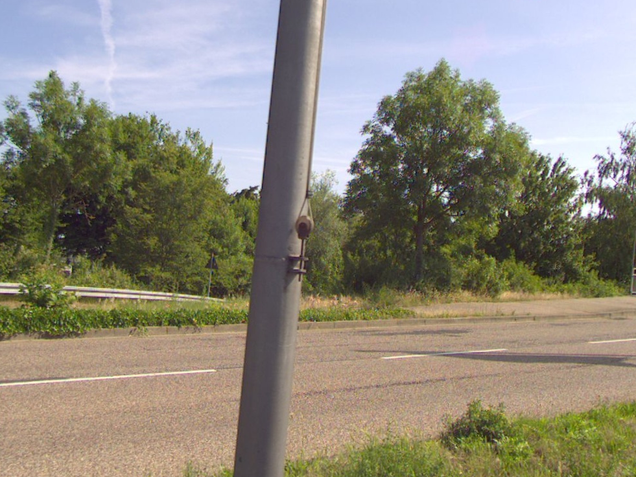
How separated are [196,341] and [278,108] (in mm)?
8237

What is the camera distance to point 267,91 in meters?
2.47

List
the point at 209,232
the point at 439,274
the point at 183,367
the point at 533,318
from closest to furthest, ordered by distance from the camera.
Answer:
the point at 183,367, the point at 533,318, the point at 439,274, the point at 209,232

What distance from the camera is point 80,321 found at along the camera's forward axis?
32.9 ft

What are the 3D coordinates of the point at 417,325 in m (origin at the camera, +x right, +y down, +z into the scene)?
(2.17, 1.89, 14.73)

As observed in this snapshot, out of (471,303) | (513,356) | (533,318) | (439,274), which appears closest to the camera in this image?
(513,356)

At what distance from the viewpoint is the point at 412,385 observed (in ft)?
23.8

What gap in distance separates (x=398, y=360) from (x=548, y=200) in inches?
922

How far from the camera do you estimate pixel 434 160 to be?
2092 centimetres

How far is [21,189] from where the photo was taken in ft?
85.3

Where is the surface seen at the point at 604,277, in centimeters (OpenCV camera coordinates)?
(1267, 172, 3117)

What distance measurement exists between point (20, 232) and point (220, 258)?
53.2ft

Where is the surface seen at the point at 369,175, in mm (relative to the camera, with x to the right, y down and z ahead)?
(1768, -2195, 23968)

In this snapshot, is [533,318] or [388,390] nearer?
[388,390]

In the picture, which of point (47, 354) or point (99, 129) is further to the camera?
point (99, 129)

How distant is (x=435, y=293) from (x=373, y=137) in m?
5.63

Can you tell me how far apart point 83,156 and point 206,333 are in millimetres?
14068

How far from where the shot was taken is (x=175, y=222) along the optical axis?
104ft

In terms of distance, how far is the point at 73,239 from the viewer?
167ft

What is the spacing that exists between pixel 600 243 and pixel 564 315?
16.1 metres

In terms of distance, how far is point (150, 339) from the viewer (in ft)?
33.1

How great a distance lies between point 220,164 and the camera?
199 ft

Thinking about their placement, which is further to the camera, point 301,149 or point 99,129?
point 99,129
